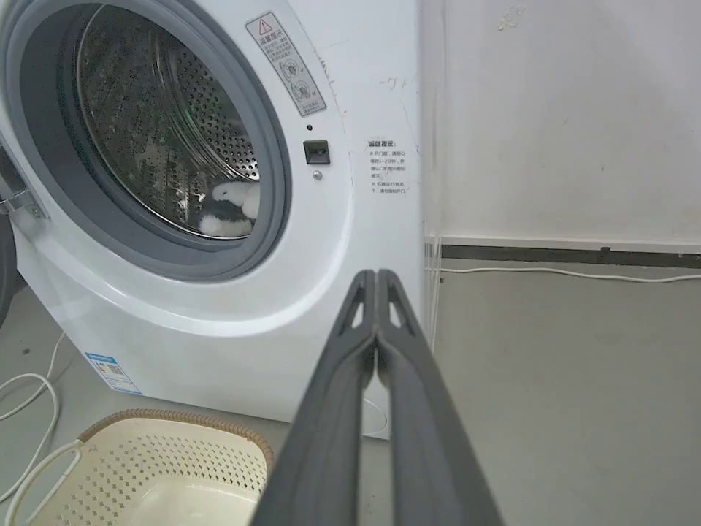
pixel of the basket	(172,467)
